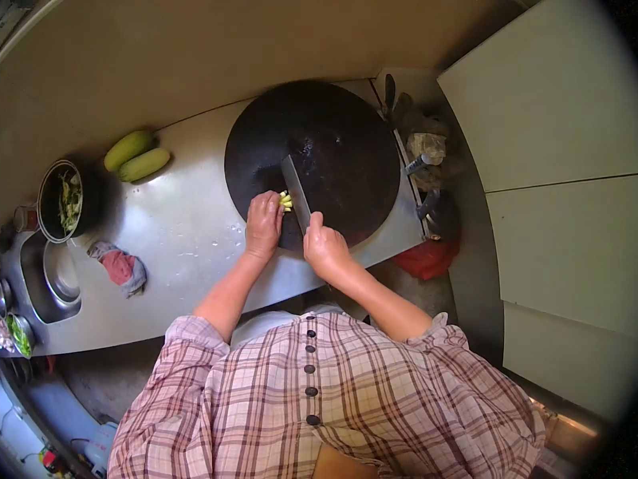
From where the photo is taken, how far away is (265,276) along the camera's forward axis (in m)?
0.605

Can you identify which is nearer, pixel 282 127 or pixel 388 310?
pixel 388 310

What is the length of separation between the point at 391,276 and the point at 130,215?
62.24 inches

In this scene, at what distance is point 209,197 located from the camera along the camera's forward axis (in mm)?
539

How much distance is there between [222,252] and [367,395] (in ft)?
1.501

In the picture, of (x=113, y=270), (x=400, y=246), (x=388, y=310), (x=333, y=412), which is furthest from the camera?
(x=400, y=246)

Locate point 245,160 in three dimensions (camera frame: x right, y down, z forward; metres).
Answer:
(-0.165, -0.177, 0.514)

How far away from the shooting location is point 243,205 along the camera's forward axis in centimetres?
51.2

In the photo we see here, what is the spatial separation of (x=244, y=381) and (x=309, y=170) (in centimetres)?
46.4

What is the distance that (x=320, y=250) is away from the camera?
1.355ft

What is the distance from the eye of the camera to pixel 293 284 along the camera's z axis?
1.978ft

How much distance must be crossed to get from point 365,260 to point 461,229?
2.895 ft

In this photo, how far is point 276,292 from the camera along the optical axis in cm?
60.9

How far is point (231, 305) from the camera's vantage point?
39.6 cm

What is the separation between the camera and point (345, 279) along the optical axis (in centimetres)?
40.3

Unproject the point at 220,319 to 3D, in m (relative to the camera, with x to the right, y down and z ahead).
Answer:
(-0.159, 0.133, 0.365)

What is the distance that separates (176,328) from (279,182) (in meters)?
0.369

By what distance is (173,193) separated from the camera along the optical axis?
20.26 inches

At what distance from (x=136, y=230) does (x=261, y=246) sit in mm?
347

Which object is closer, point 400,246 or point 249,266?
point 249,266

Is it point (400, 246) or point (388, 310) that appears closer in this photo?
point (388, 310)

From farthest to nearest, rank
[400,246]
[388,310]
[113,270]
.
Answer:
[400,246] > [113,270] > [388,310]

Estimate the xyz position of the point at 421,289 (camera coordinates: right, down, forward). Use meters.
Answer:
(0.766, 0.376, 1.690)
